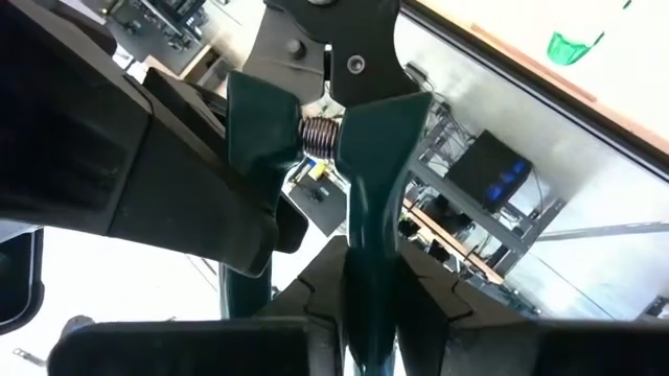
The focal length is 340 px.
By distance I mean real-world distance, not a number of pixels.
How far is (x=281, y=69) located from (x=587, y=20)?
11.1 cm

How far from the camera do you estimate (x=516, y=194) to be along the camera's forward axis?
3.013 m

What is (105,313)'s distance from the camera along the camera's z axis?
2990mm

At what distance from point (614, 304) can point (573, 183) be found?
85.30 inches

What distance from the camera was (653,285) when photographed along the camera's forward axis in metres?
2.616

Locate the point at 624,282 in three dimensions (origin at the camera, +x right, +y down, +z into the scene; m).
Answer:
(2.537, 0.809, 2.959)

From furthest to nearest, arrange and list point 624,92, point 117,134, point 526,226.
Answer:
point 526,226 → point 624,92 → point 117,134

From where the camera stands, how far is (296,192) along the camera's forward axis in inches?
133.24

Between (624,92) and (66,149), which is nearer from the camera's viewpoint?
(66,149)

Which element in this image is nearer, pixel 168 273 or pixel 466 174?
pixel 466 174

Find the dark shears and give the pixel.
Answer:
(325,115)

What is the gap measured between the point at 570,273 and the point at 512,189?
1984 millimetres

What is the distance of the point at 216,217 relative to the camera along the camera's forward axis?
0.072 m

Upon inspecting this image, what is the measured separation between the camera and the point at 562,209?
273.1 centimetres

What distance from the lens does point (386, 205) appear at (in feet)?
0.281

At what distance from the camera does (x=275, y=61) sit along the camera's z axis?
0.316ft

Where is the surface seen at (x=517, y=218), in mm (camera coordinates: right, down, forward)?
(1597, 246, 2980)

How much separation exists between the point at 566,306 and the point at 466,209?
2.774 metres
